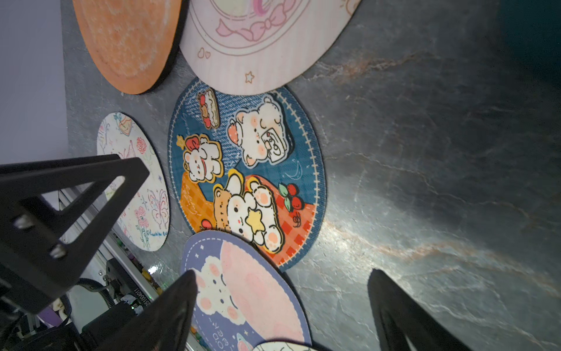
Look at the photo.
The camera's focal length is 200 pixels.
hand lateral shift for the lilac rabbit coaster at pixel (x=242, y=289) = Left 4.0 cm
the lilac rabbit coaster at pixel (x=242, y=289) approach depth from the gripper tips = 6.8 cm
